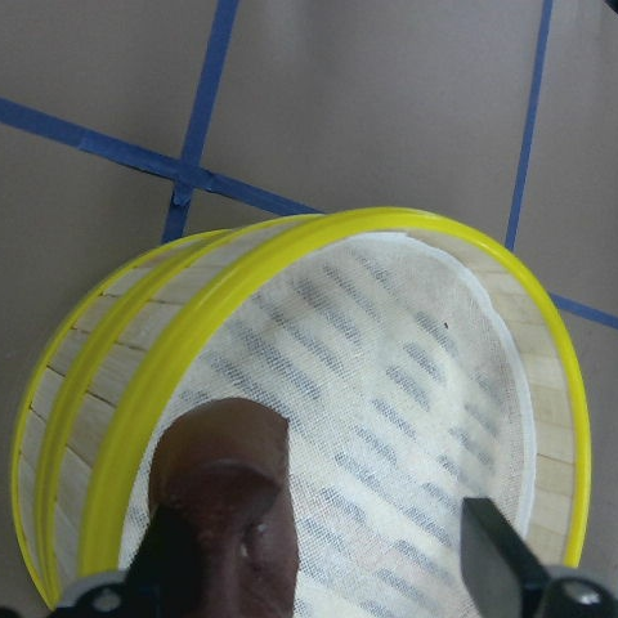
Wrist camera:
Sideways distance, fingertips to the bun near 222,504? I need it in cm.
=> 2.5cm to the left.
